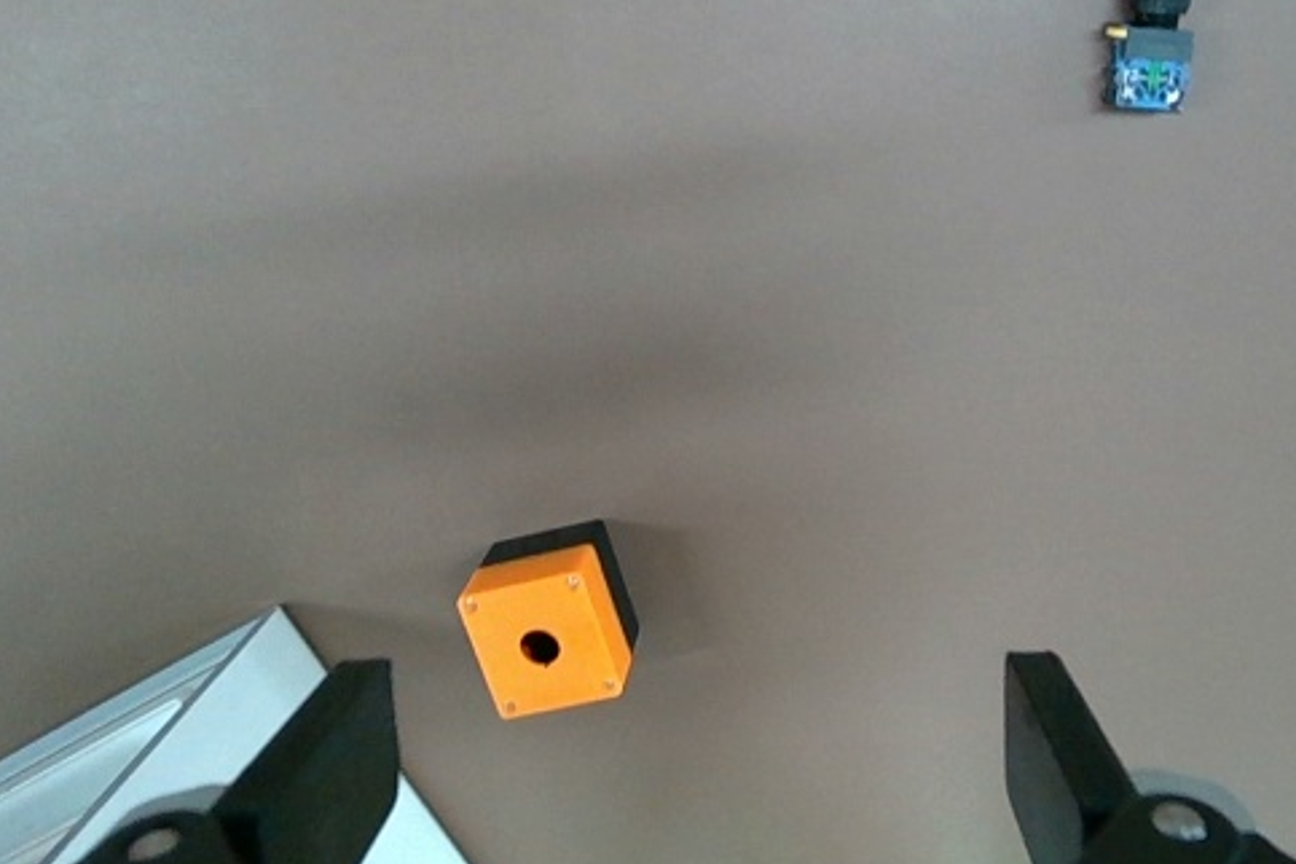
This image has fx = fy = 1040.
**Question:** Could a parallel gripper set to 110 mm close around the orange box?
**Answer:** Yes.

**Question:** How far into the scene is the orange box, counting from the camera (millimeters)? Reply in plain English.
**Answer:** The distance between the lens and the orange box is 556 mm.

